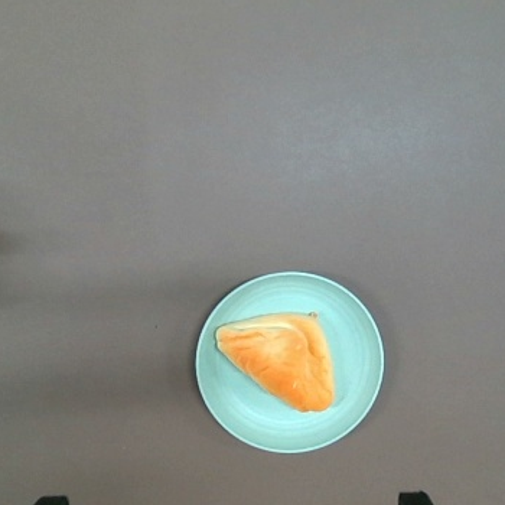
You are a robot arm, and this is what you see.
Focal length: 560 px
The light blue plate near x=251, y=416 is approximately 7.9 in in width.
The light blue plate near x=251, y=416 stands 0.7 in high.
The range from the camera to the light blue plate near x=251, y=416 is 24.2 in.
